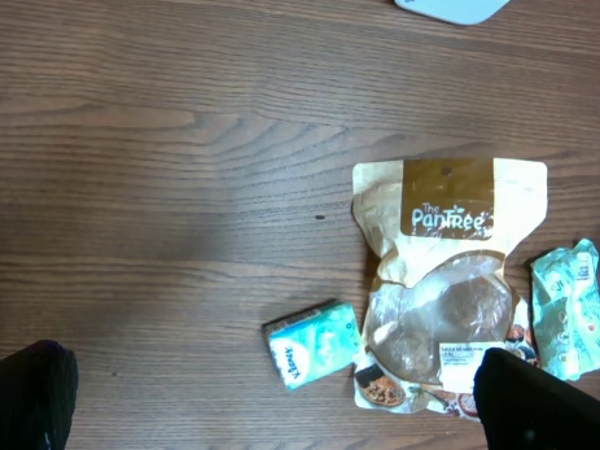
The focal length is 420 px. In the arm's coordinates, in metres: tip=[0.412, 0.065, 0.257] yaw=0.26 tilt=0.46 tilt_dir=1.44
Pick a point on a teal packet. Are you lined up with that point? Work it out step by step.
Teal packet: pixel (314, 340)
Where the gripper would land: (212, 246)
Gap right in the picture: about 0.081 m
Gap up in the picture: about -0.075 m
Picture right, in the arm's axes = (cos(yaw), sin(yaw)) = (cos(0.26), sin(0.26)) = (0.966, 0.257)
Picture up, in the arm's axes = (-sin(yaw), cos(yaw)) = (-0.257, 0.966)
Move = gap right * picture right + gap up * picture up = 0.081 * (0.966, 0.257) + (-0.075) * (-0.257, 0.966) = (0.098, -0.052) m
New position = tip + move = (0.412, 0.065) + (0.098, -0.052) = (0.510, 0.013) m
Distance to move = sqrt(0.098^2 + (-0.052)^2) = 0.111 m
Lined up (within 0.02 m)? 0.111 >= 0.02, so no
